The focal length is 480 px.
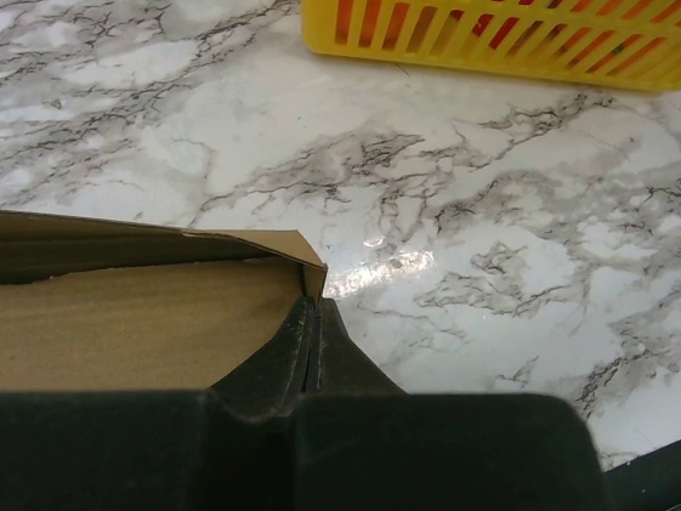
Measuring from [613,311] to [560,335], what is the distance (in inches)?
1.53

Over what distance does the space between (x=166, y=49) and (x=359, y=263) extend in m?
0.171

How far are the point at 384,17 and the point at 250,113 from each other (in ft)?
0.297

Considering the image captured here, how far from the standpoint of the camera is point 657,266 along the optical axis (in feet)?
0.953

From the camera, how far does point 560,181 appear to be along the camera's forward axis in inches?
11.64

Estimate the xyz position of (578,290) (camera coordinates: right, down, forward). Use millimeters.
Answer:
(139, 20, 278)

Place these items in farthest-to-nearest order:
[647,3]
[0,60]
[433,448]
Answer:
[0,60] → [647,3] → [433,448]

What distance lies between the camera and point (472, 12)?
0.787 feet

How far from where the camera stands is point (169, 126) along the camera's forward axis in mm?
265

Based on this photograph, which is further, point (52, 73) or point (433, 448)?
point (52, 73)

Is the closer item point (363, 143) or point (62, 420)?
point (62, 420)

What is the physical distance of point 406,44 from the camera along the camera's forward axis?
0.877 ft

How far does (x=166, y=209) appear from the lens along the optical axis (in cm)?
25.2

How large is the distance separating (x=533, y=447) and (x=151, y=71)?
295 mm

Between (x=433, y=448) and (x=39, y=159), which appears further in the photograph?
(x=39, y=159)

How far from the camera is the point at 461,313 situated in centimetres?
26.3

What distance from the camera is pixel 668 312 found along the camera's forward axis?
28.3cm

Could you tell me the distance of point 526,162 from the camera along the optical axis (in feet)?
0.970

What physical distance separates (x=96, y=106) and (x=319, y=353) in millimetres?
233

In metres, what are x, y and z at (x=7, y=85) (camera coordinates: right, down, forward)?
(-0.183, -0.094, 0.256)

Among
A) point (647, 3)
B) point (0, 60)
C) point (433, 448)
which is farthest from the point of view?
point (0, 60)

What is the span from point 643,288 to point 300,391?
27.7 cm

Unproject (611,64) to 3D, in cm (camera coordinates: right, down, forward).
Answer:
(16.3, -11.5, 28.5)
